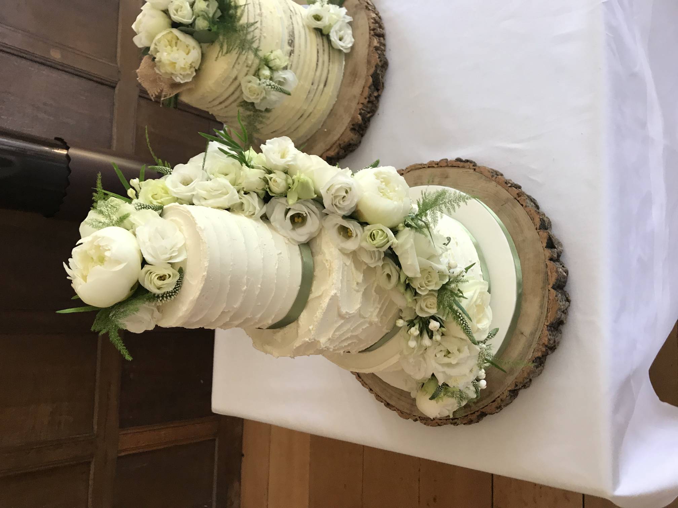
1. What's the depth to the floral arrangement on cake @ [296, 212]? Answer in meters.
0.84m
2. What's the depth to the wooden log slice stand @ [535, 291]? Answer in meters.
1.01m
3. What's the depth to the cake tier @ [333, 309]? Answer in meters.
0.84m
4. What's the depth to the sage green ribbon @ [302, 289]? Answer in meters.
0.84m
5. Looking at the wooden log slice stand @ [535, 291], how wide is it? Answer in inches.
14in
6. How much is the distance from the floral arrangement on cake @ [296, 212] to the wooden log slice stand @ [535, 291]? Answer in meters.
0.39m
